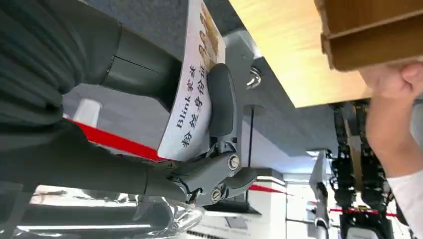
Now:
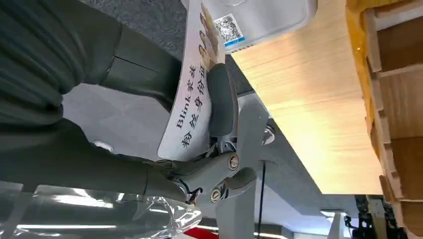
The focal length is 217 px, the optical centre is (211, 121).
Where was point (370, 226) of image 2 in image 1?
[347, 156]
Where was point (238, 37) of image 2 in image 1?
out of view
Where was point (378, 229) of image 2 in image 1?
[354, 158]
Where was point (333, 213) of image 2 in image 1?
[318, 152]
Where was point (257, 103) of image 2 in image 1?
[242, 43]
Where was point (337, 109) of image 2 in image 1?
out of view
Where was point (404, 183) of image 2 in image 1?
[334, 23]
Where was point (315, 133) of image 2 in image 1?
[279, 29]
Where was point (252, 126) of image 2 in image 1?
[236, 66]
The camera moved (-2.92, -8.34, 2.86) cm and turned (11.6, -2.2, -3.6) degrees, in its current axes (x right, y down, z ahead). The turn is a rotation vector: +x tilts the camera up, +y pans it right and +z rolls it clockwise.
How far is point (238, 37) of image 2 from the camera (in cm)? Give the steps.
Match in image 1: out of view, so can't triangulate
Depth ≈ 17.3 cm
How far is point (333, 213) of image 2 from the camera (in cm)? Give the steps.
Match in image 1: (318, 152)
Lens distortion: small
Corrected for the turn = (318, 152) rotated by (-11.6, 2.2, 3.6) degrees = (331, 208)
Parallax in y = 208 − 213 = -5 px, too small to triangulate
Depth ≈ 334.0 cm
